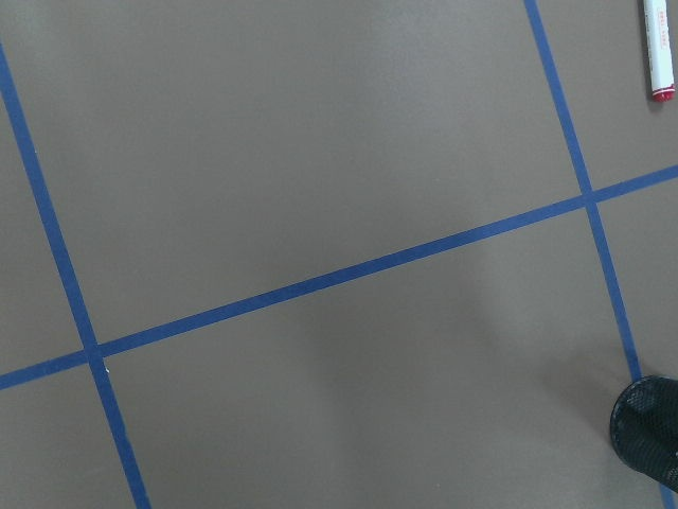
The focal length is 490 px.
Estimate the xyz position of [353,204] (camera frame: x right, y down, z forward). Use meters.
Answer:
(0.011, -0.040, 0.378)

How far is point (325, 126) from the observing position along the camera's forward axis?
1.228 feet

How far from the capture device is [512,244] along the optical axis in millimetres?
394

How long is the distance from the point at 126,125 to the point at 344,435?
0.282 m

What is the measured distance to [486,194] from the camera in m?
0.391

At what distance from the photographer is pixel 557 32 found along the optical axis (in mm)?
397

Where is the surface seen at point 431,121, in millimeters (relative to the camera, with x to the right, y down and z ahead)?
(73, -106, 385)

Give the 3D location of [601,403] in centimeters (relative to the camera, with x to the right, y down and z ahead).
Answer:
(21.6, 12.1, 40.4)

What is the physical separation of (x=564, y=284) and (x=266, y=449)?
0.882 ft

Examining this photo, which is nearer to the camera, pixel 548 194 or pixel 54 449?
pixel 54 449

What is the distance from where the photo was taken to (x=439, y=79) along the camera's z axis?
385 mm

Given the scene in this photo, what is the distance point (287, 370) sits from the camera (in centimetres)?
37.3

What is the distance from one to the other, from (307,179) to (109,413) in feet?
0.737

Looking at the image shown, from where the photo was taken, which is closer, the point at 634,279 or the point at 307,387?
the point at 307,387

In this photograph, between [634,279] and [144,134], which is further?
[634,279]

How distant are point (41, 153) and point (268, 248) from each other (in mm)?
174

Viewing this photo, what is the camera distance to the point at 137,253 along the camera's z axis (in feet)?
1.176

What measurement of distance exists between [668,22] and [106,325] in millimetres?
512

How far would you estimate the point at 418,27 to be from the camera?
383 mm

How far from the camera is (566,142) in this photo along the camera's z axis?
1.307 ft

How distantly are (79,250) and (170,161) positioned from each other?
91 mm
